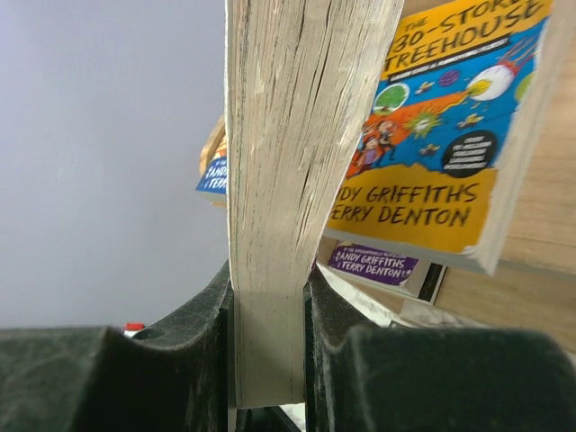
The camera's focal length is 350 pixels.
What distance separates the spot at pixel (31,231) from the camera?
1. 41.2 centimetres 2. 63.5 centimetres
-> 2. 63.5 centimetres
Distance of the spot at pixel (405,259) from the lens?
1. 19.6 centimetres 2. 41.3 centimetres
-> 2. 41.3 centimetres
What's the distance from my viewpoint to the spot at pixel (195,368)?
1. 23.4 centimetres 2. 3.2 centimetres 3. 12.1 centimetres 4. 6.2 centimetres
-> 4. 6.2 centimetres
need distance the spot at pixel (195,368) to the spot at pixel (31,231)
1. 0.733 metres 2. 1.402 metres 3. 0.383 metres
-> 1. 0.733 metres
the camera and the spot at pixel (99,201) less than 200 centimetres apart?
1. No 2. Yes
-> 2. Yes
